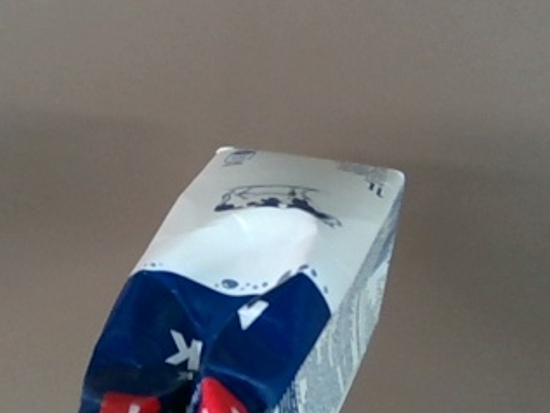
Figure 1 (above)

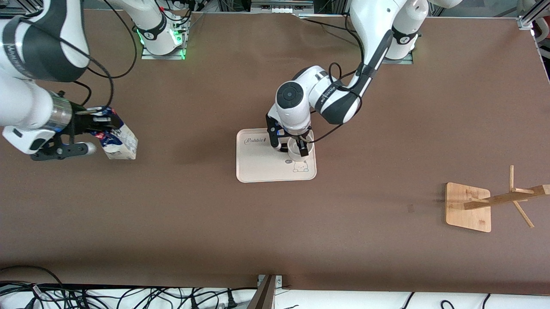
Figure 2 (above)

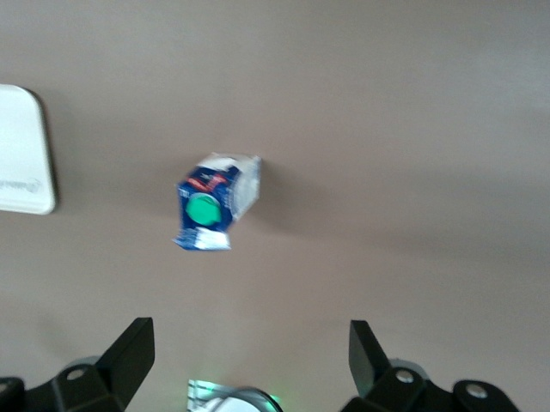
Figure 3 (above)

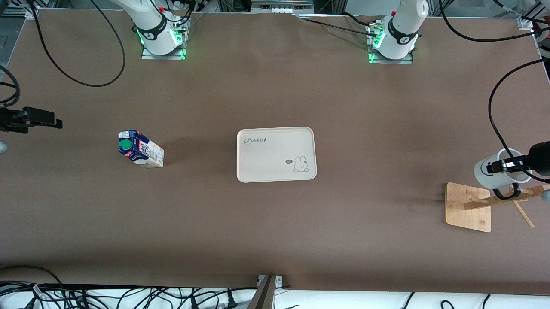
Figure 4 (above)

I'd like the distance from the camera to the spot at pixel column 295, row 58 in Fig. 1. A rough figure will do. approximately 45 centimetres
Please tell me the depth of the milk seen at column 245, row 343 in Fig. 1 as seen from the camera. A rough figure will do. approximately 16 centimetres
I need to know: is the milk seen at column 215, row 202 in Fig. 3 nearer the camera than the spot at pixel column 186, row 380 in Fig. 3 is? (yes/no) yes
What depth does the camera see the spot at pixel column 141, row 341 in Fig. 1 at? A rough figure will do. approximately 16 centimetres
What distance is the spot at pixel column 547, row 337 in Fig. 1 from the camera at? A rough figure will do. approximately 52 centimetres
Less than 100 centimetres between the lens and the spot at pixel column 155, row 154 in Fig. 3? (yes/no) yes
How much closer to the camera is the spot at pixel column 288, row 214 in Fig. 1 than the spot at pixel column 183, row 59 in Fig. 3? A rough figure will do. 28 centimetres
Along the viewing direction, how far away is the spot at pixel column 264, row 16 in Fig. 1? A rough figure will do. approximately 45 centimetres
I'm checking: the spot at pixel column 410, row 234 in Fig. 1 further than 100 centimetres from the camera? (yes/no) no
